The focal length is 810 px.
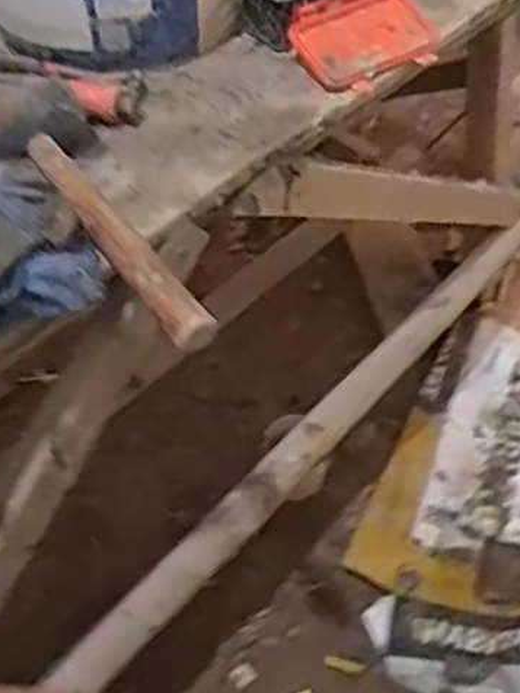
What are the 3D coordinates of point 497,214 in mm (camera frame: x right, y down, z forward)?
(339, -189, 1149)

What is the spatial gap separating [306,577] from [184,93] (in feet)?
2.22

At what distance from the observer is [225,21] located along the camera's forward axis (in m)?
0.78

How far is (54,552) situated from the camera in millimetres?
1185

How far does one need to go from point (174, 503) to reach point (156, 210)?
736 millimetres

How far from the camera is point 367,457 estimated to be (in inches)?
49.80

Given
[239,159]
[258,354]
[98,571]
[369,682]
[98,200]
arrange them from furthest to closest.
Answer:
[258,354], [98,571], [369,682], [239,159], [98,200]

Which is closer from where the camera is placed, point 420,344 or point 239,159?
point 239,159

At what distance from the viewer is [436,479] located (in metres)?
1.22

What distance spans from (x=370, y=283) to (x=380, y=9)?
65.2 centimetres

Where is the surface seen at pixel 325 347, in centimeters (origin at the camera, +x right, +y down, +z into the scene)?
(11.3, 0.0, 141.0)

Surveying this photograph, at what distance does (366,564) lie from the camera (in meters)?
1.11

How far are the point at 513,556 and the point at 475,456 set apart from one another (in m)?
0.17

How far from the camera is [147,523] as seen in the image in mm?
1262

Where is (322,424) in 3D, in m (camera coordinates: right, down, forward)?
(0.074, 0.091, 0.971)

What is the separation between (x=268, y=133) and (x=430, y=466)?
697 mm

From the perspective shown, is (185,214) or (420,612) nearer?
(185,214)

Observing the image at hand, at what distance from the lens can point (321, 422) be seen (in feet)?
3.19

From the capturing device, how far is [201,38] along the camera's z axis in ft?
2.49

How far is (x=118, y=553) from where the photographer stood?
122.5cm

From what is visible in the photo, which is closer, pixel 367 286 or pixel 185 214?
pixel 185 214

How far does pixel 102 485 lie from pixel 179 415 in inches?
6.42

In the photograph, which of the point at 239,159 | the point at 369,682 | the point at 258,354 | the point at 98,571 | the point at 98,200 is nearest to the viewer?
the point at 98,200
